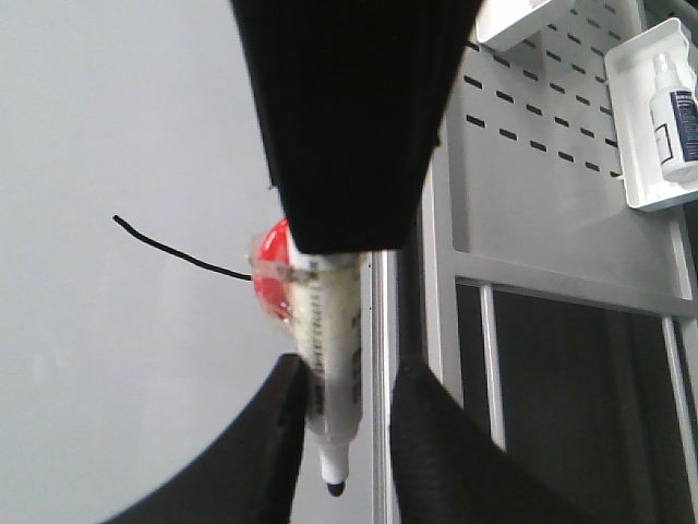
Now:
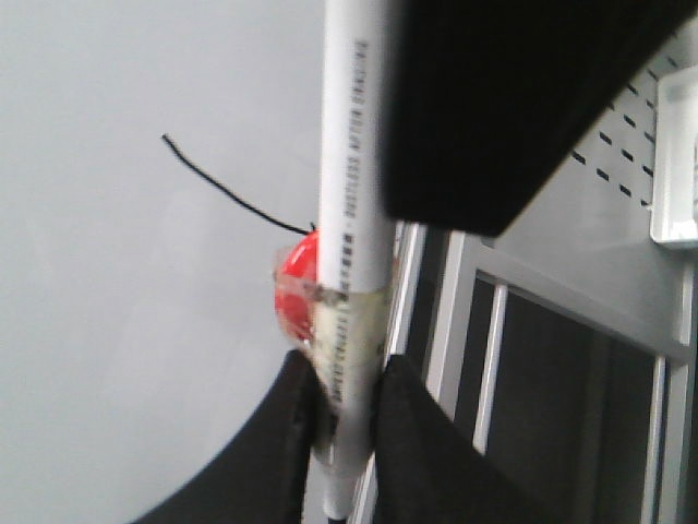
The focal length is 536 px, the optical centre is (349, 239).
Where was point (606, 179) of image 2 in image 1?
[571, 160]
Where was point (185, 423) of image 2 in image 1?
hidden
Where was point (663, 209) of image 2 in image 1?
[634, 175]
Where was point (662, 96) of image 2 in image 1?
[610, 70]
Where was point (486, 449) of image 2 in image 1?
[506, 449]
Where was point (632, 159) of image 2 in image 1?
[593, 136]
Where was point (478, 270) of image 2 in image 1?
[457, 276]
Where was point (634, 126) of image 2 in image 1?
[588, 103]
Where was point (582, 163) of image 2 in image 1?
[543, 150]
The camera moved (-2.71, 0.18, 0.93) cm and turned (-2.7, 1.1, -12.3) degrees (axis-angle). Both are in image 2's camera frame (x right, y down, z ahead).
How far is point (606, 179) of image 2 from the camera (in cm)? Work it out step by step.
Match in image 1: (571, 160)
Lens distortion: small
With the camera's turn undone = (571, 160) rotated by (2.7, -1.1, 12.3) degrees = (575, 183)
Parallax in x = 575 - 606 = -31 px
Pixels from centre = 575 - 349 = 226 px
Depth = (focal length · move right - pixels from centre · move ahead) / parallax = (536 · (-2.71) - 226 · 0.93) / (-31) = (-1452.56 - 210.18) / (-31) = -1662.74 / (-31) = 53.6 cm
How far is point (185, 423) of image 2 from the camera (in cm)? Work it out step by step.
Match in image 1: hidden, so can't triangulate
Depth ≈ 26.7 cm
